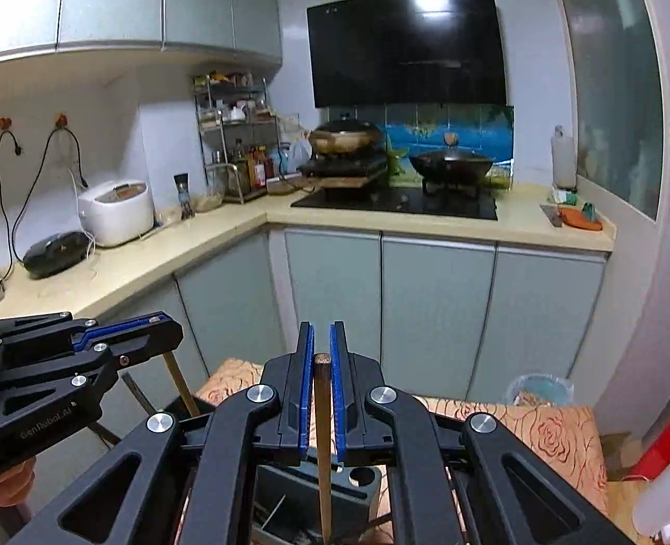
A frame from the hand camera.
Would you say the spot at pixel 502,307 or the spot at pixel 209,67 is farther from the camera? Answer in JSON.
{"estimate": "spot at pixel 209,67"}
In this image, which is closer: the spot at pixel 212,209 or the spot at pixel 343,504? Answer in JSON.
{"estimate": "spot at pixel 343,504"}
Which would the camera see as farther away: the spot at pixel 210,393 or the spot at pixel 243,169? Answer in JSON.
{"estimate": "spot at pixel 243,169"}
